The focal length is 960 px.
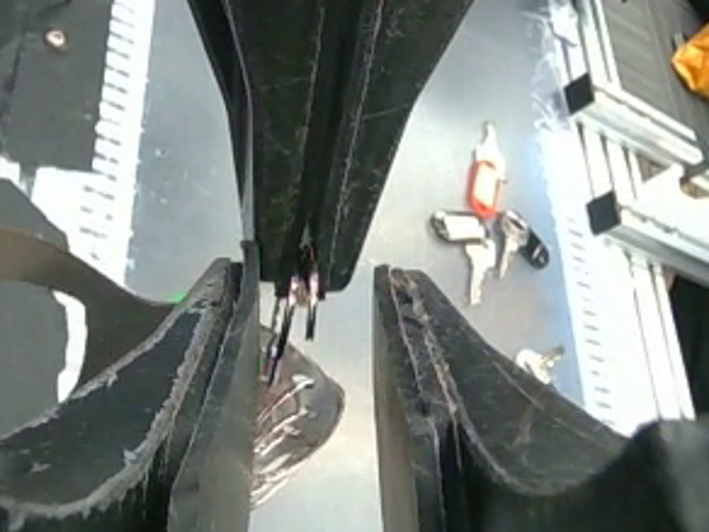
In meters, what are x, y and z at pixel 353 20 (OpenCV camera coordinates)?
(0.000, -0.031, 0.118)

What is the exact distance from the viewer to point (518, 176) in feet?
2.276

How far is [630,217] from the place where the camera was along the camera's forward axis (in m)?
0.723

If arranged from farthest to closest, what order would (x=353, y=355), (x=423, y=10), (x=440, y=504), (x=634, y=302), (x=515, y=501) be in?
(x=634, y=302) > (x=353, y=355) > (x=423, y=10) > (x=440, y=504) > (x=515, y=501)

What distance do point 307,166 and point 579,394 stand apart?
0.536 metres

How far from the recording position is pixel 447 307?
11.8cm

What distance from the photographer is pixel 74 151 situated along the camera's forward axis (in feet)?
1.499

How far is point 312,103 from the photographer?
0.127 m

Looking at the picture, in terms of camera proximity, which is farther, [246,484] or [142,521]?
[246,484]

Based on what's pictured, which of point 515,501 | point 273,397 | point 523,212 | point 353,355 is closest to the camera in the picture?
point 515,501

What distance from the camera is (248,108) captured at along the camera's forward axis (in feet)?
0.457

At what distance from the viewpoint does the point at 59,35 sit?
0.475 metres

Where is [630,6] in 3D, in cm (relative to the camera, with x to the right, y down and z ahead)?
(86.4, -81.3, 291.9)

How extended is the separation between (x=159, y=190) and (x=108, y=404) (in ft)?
1.333

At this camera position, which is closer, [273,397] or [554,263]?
[273,397]

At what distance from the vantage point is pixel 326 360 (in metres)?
0.517

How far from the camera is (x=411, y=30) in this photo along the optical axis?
0.117m

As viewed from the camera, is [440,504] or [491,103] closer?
[440,504]

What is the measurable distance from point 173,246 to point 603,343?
0.338m

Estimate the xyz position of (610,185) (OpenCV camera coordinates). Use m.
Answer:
(0.206, -0.065, 0.766)

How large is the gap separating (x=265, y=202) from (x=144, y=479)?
76 mm

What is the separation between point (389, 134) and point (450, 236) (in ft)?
1.593
